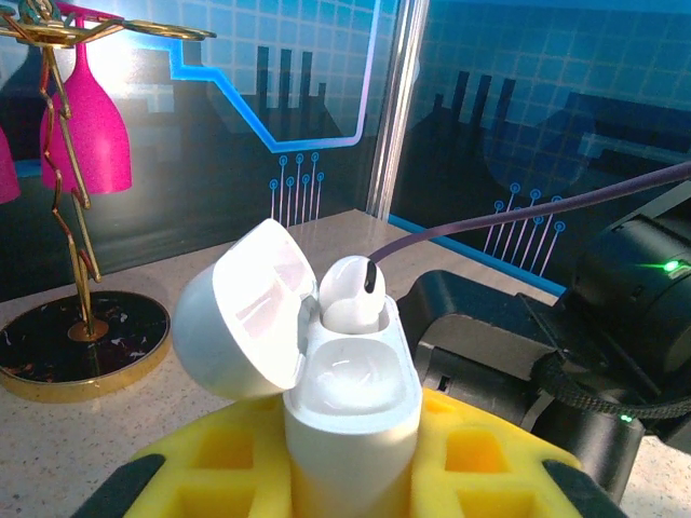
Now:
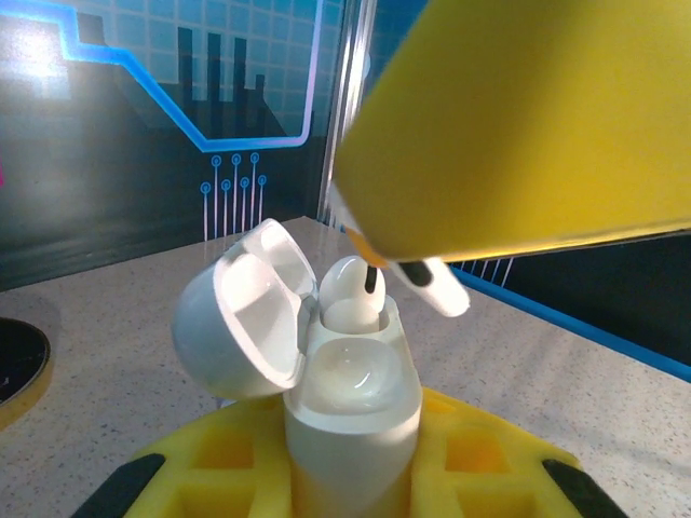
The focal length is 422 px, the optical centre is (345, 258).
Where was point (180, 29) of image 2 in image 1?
[259, 48]
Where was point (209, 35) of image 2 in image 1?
[282, 50]
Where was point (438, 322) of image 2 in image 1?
hidden
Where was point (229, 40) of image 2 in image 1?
[298, 54]
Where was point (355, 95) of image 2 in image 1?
[405, 97]
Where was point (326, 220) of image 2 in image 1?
[375, 213]
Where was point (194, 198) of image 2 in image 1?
[264, 193]
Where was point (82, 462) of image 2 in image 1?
[208, 402]
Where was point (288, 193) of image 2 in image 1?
[342, 188]
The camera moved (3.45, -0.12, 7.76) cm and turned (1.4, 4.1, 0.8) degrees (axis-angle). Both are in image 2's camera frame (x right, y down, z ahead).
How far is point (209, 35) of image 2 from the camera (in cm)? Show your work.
In image 1: (282, 50)
Lens distortion: small
With the camera's turn undone = (282, 50) rotated by (-1.4, -4.1, -0.8) degrees = (249, 61)
Parallax in x = 249 - 209 = 40 px
Pixels from centre = 249 - 345 = -96 px
Depth = (focal length · move right - pixels from centre · move ahead) / parallax = (422 · 3.45 - (-96) · 7.76) / 40 = (1455.9 - (-744.96)) / 40 = 2200.86 / 40 = 55.0 cm
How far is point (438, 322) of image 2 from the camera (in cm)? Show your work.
In image 1: hidden, so can't triangulate
Depth by eye ≈ 54.1 cm
